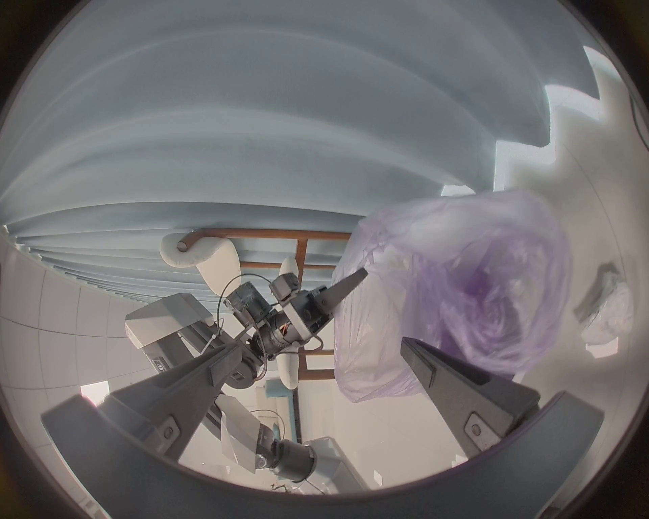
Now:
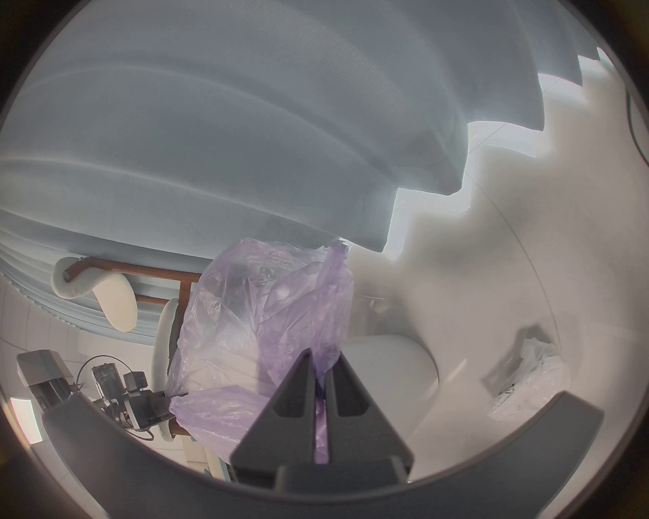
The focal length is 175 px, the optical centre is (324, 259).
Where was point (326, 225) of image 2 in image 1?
[455, 171]
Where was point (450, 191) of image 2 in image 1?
[541, 145]
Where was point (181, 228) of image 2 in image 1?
[312, 184]
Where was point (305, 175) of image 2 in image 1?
[440, 129]
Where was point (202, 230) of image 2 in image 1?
[331, 184]
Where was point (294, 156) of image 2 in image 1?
[432, 113]
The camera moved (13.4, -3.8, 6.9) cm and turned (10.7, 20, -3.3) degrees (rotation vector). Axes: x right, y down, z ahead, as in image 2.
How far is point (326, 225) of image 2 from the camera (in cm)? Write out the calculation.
In image 1: (455, 171)
Lens distortion: too large to triangulate
Estimated depth ≈ 26.3 cm
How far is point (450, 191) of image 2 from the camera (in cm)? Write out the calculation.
In image 1: (541, 145)
Lens distortion: too large to triangulate
Estimated depth ≈ 24.1 cm
